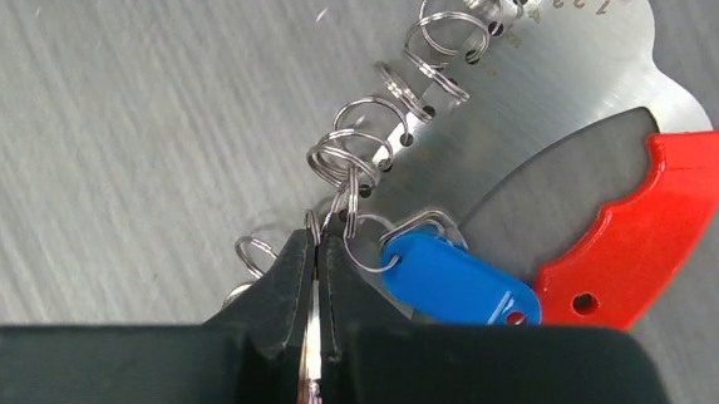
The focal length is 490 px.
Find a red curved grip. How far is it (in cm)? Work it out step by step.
Pixel: (644, 236)
Edges: (607, 205), (680, 265)
Apparent size = √((680 − 607)² + (265 − 205)²) = 94 px
Actual size ≈ 2.5 cm
Distance from the camera = focal length × actual size ÷ apparent size = 490 × 2.5 ÷ 94 = 13.0 cm
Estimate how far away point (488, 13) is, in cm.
14.0
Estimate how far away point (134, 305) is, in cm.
18.0
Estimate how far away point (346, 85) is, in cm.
15.2
